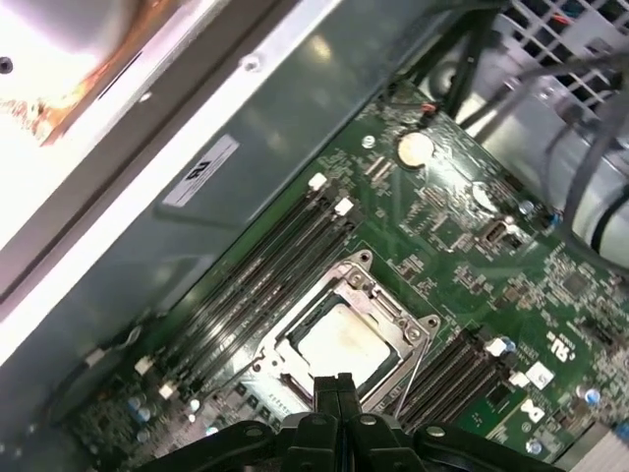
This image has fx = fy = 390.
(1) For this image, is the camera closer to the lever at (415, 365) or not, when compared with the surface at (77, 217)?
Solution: no
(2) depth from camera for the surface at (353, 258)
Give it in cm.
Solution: Somewhere near 23.4 cm.
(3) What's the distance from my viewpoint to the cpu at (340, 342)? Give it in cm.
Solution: 22.6 cm.
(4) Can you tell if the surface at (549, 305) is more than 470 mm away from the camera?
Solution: no
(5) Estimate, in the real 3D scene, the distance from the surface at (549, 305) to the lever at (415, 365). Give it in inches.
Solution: Around 3.4 in, point to point.
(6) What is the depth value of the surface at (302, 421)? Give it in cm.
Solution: It's roughly 10.8 cm from the lens.
